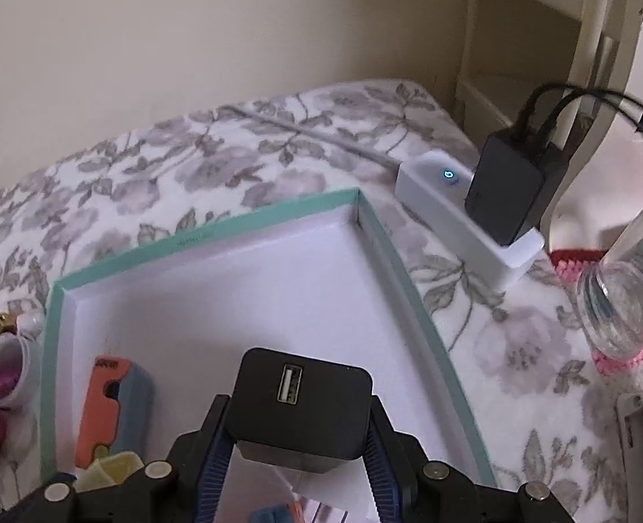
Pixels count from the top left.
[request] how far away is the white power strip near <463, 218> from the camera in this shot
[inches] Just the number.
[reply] 8.6
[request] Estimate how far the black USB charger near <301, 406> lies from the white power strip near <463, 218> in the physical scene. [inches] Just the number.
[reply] 6.8
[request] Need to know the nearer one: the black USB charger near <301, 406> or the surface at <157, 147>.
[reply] black USB charger near <301, 406>
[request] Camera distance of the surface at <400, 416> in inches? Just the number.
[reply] 6.6
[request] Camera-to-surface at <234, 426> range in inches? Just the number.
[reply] 3.5
